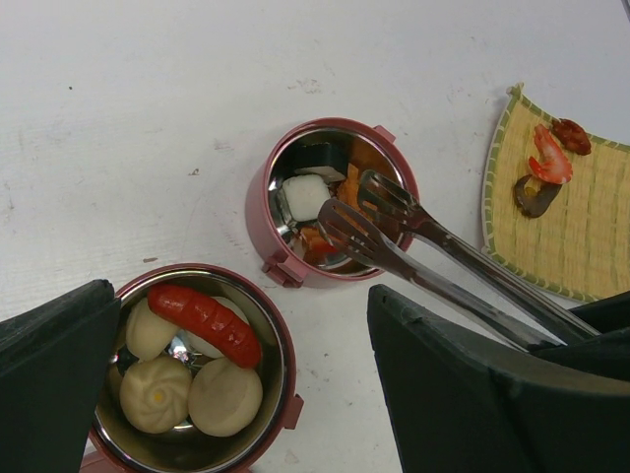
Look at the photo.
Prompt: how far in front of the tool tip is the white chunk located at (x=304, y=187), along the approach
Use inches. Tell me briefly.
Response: 8.0 inches or so.

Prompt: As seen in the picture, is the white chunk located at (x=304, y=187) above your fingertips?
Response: Yes.

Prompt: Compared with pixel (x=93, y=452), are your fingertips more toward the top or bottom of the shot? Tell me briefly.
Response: The fingertips are nearer the top of the shot than pixel (x=93, y=452).

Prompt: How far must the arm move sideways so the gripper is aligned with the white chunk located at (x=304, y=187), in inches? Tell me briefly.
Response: From here, 1.9 inches right.

